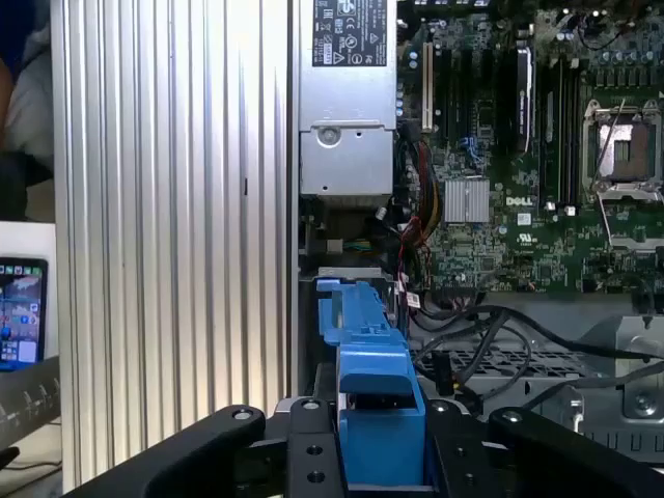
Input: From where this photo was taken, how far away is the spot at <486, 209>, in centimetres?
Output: I'd say 41.9 centimetres.
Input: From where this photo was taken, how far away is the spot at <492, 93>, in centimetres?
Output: I'd say 42.1 centimetres.
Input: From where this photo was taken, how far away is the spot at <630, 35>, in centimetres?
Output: I'd say 41.0 centimetres.
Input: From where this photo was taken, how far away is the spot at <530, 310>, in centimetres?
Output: I'd say 43.4 centimetres.
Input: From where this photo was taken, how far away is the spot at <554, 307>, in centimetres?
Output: I'd say 43.2 centimetres.
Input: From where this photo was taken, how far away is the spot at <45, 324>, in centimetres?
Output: I'd say 56.3 centimetres.
